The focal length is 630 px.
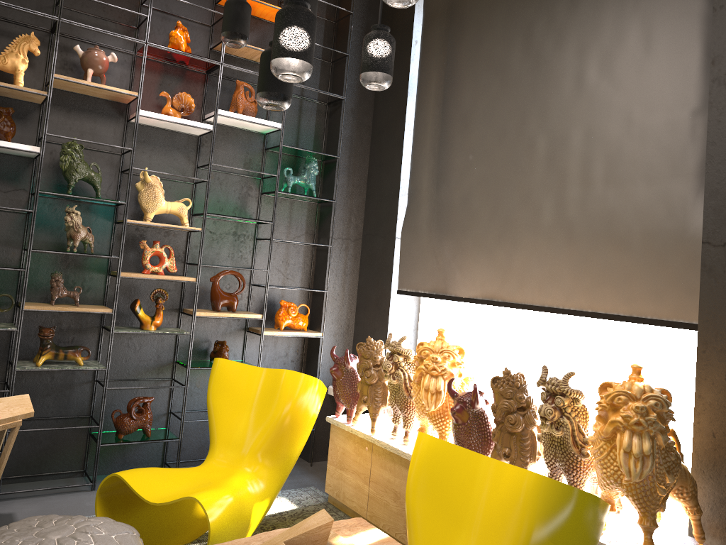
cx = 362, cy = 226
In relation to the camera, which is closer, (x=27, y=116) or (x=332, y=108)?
(x=27, y=116)

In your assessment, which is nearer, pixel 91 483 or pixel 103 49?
pixel 91 483

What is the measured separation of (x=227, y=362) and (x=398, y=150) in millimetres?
2072

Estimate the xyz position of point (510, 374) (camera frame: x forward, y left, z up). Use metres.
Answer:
(2.75, -0.64, -0.64)

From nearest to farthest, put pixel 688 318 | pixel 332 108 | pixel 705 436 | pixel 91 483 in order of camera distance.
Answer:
1. pixel 705 436
2. pixel 688 318
3. pixel 91 483
4. pixel 332 108

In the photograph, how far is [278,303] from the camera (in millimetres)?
4720

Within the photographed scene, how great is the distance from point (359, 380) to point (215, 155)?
6.21 feet

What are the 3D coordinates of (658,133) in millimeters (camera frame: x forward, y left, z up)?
(2973, -1400, 445)

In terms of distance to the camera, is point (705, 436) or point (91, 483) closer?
point (705, 436)

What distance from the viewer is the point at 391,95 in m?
4.84

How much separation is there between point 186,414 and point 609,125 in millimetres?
3257

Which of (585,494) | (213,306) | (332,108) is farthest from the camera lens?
(332,108)

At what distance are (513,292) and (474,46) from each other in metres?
1.63

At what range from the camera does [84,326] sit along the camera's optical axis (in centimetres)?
396

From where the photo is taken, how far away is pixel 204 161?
4416mm

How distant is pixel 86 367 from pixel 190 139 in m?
1.63

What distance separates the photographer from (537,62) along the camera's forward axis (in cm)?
365

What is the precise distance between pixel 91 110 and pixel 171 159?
583 millimetres

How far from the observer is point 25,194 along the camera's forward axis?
3.79 m

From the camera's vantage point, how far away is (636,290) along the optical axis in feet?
9.74

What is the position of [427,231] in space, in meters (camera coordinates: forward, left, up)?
(4.27, -0.44, -0.03)

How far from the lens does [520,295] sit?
3.55 meters

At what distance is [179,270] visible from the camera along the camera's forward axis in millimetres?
4306
